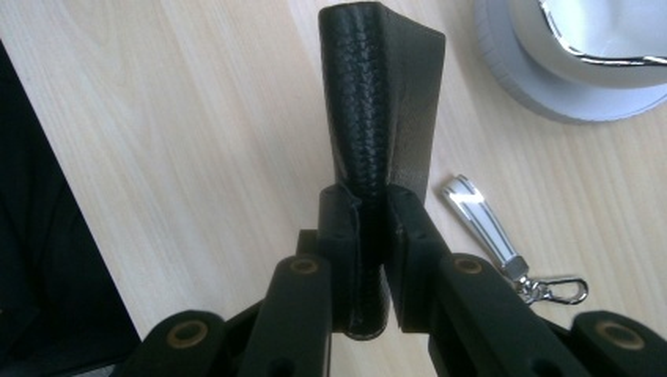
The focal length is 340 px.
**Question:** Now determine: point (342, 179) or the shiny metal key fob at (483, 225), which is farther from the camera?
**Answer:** the shiny metal key fob at (483, 225)

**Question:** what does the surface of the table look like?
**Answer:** it has a pale wood grain with soft streaks running along it.

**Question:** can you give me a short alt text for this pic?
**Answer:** a black robot gripper holds a dark textured item above a light wooden table, with a metal clip and a white object nearby.

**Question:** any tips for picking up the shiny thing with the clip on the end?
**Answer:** grip it across the straight, flat body rather than by the clip, since the clip end may swivel.

